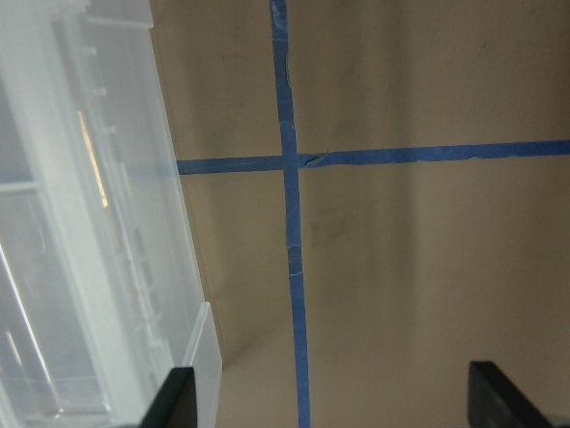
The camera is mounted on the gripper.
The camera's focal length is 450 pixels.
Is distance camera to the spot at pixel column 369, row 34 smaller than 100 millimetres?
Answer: Nope
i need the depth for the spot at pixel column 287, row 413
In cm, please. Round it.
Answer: Its depth is about 37 centimetres.
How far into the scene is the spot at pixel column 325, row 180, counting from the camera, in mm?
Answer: About 302 millimetres from the camera.
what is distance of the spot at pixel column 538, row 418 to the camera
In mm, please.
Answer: Around 109 millimetres.
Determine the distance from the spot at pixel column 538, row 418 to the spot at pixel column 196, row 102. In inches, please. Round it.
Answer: They're about 10 inches apart.
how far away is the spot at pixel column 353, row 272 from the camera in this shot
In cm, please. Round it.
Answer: The spot at pixel column 353, row 272 sits about 33 centimetres away.
